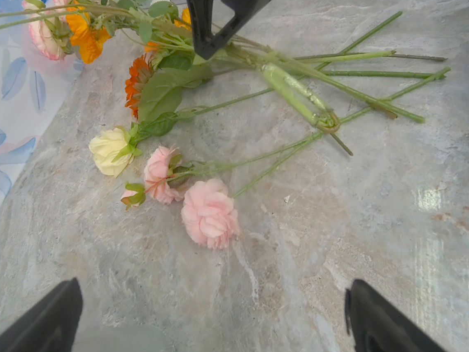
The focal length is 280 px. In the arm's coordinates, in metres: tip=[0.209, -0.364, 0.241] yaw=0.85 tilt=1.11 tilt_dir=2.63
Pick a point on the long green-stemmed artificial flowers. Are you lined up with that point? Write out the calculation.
Long green-stemmed artificial flowers: pixel (165, 92)
Spot straight below the gripper: (301, 324)
Offset right in the picture ≈ -0.157 m
Offset up in the picture ≈ 0.306 m
Picture right, in the arm's axes = (cos(yaw), sin(yaw)) = (cos(0.85), sin(0.85)) = (0.660, 0.751)
Picture up, in the arm's axes = (-sin(yaw), cos(yaw)) = (-0.751, 0.660)
Move = offset right · picture right + offset up · picture up = -0.157 · (0.660, 0.751) + 0.306 · (-0.751, 0.660) = (-0.333, 0.084) m
New position = tip + move = (0.209, -0.364) + (-0.333, 0.084) = (-0.124, -0.280) m
Length of the move = √((-0.333)² + 0.084²) = 0.343 m
Lined up (within 0.02 m)? 0.343 ≥ 0.02, so no
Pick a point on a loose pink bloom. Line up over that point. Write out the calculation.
Loose pink bloom: pixel (211, 214)
Spot straight below the gripper: (301, 324)
Offset right in the picture ≈ -0.073 m
Offset up in the picture ≈ 0.095 m
Picture right, in the arm's axes = (cos(yaw), sin(yaw)) = (cos(0.85), sin(0.85)) = (0.660, 0.751)
Picture up, in the arm's axes = (-sin(yaw), cos(yaw)) = (-0.751, 0.660)
Move = offset right · picture right + offset up · picture up = -0.073 · (0.660, 0.751) + 0.095 · (-0.751, 0.660) = (-0.120, 0.008) m
New position = tip + move = (0.209, -0.364) + (-0.120, 0.008) = (0.089, -0.356) m
Length of the move = √((-0.120)² + 0.008²) = 0.120 m
Lined up before moving (within 0.02 m)? 0.120 ≥ 0.02, so no
